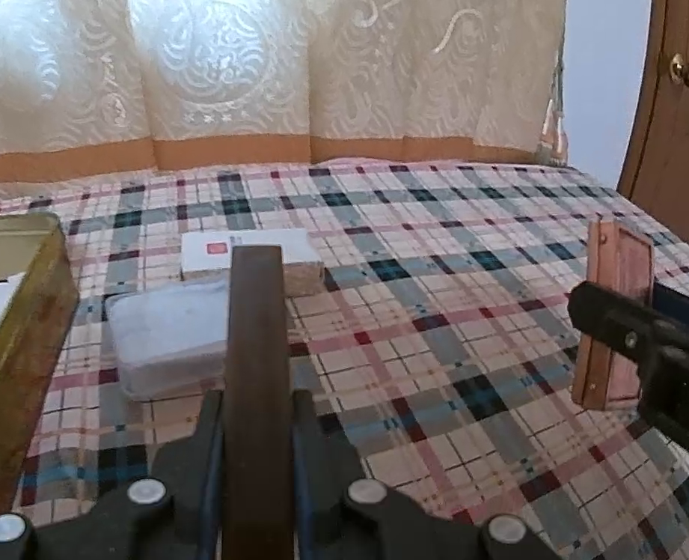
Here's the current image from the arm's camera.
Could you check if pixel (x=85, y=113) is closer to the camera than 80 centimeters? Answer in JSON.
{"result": true}
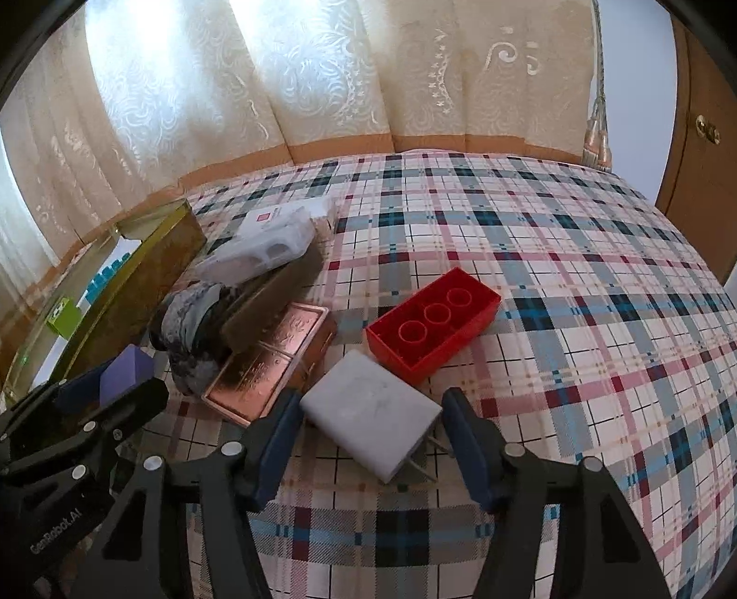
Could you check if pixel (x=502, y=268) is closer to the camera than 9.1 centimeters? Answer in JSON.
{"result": false}
